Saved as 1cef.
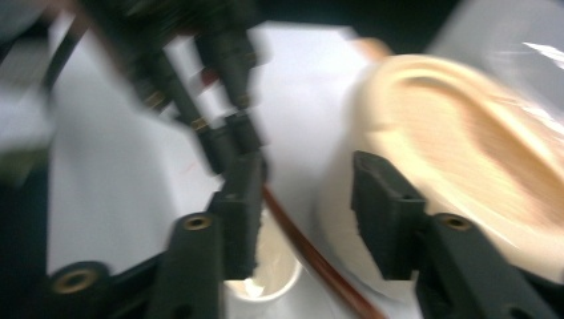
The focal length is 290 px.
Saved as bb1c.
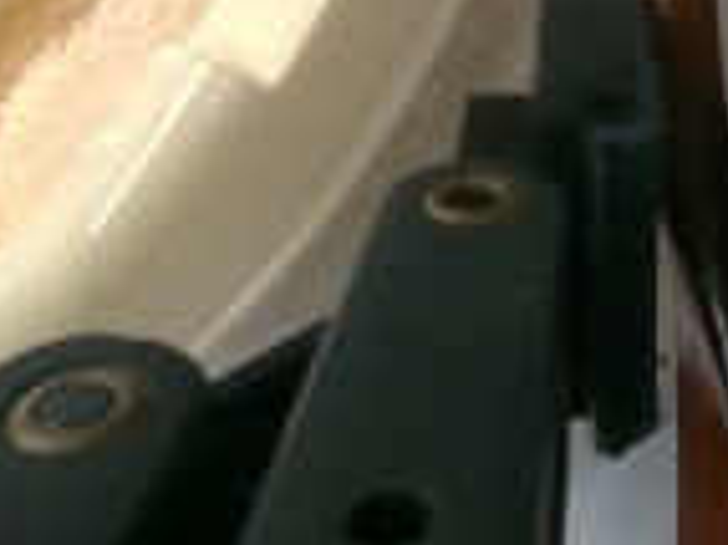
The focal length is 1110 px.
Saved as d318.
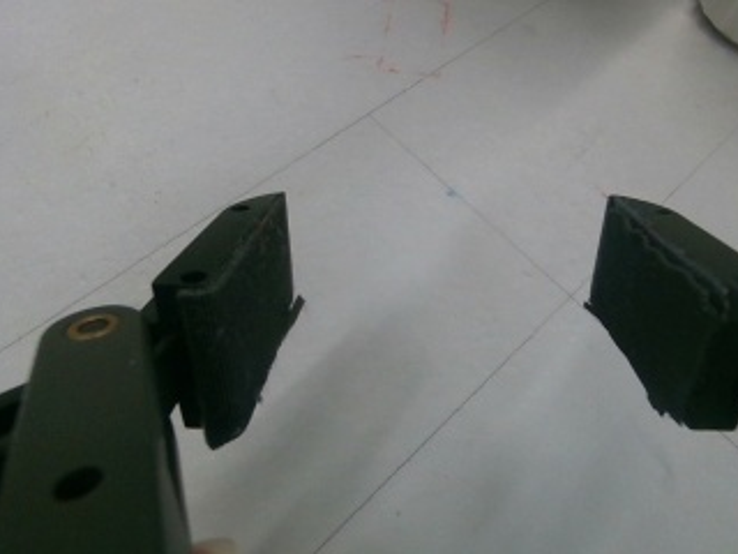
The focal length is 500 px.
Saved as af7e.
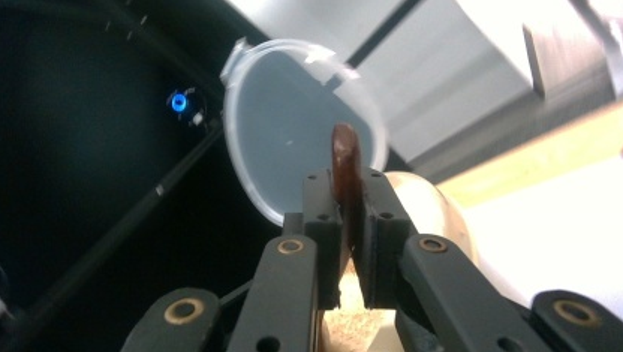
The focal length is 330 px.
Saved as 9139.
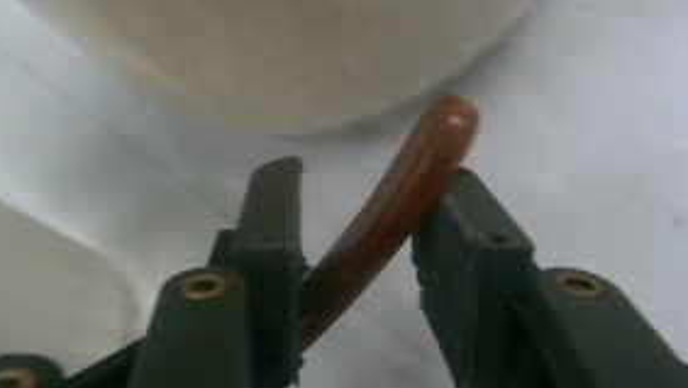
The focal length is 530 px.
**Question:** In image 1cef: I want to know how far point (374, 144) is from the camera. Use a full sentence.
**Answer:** The photo places point (374, 144) at a depth of 175 mm.

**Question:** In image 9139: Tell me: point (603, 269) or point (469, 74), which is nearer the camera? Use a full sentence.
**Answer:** Checking point (603, 269) against point (469, 74), the one with less depth is point (603, 269).

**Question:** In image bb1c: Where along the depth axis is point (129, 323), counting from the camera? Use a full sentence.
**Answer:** The range from the camera to point (129, 323) is 160 mm.

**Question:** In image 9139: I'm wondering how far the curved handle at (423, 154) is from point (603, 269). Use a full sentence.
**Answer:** From point (603, 269) to the curved handle at (423, 154) it is 70 mm.

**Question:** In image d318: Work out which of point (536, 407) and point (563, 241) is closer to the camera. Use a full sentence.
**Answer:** Between point (536, 407) and point (563, 241), the lens is nearest to point (536, 407).

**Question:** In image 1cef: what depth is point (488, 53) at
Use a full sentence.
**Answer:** Looking through the camera, point (488, 53) is about 1556 mm away.

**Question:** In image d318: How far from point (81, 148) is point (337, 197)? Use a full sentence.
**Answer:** The segment joining point (337, 197) and point (81, 148) has a length of 85 mm.

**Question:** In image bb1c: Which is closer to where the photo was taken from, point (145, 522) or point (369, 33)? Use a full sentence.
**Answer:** Between point (145, 522) and point (369, 33), the one that comes first in depth is point (145, 522).

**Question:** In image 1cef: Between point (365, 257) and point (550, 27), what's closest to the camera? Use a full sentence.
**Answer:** Point (365, 257) and point (550, 27) differ in depth, and the closer of them is point (365, 257).

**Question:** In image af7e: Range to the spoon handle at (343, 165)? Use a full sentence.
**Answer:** The camera depth at the spoon handle at (343, 165) is 95 mm.

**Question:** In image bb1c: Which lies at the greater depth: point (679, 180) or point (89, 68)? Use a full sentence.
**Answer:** In terms of distance to the camera, between point (679, 180) and point (89, 68) the larger belongs to point (89, 68).

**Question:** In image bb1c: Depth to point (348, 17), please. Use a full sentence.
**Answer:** The distance from the camera to point (348, 17) comes out to 140 mm.

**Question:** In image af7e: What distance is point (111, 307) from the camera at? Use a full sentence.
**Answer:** From the lens, point (111, 307) is about 1001 mm away.

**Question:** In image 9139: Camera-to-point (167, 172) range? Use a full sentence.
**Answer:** The distance from the camera to point (167, 172) is 193 mm.

